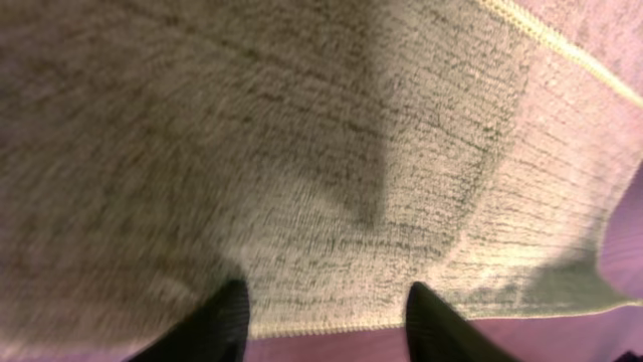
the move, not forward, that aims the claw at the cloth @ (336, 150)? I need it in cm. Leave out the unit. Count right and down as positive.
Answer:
(0.4, -3.8)
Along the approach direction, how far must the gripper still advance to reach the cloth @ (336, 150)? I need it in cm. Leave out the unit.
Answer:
2.0
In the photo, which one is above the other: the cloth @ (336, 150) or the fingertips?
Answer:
the cloth @ (336, 150)
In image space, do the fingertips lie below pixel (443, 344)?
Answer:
no
